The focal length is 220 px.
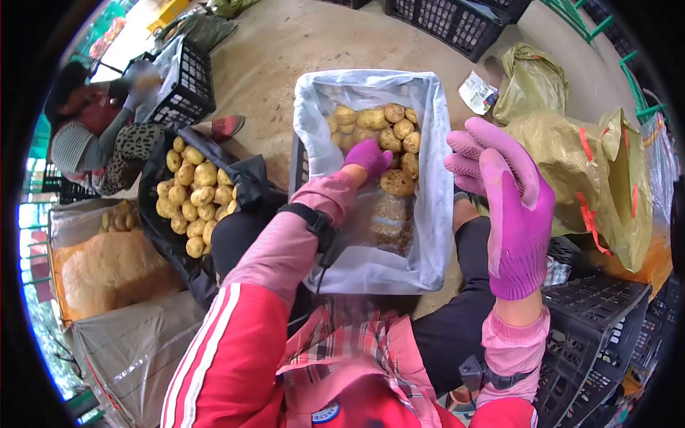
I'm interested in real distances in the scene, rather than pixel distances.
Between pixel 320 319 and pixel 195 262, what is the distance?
1.372ft

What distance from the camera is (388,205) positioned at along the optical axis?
2.229 ft

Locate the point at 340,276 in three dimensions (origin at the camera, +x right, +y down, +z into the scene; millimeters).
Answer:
(-25, 96, 460)

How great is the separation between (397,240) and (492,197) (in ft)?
1.817

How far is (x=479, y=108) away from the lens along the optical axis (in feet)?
2.055

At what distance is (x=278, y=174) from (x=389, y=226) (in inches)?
16.62

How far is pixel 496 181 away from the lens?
0.402ft

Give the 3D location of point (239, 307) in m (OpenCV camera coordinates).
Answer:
(-0.111, 0.075, 0.186)

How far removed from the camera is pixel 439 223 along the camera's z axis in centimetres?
42.3

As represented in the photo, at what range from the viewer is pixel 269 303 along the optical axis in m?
0.210

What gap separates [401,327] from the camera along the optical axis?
404 millimetres

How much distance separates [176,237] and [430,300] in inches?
34.01

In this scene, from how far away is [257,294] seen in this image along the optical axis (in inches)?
8.09

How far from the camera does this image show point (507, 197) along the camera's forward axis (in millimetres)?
121

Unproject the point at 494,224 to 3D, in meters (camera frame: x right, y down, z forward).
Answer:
(0.101, -0.004, 0.133)

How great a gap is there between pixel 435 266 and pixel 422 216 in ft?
0.500

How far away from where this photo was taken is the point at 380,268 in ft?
1.584

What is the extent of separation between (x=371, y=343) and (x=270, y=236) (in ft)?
0.966
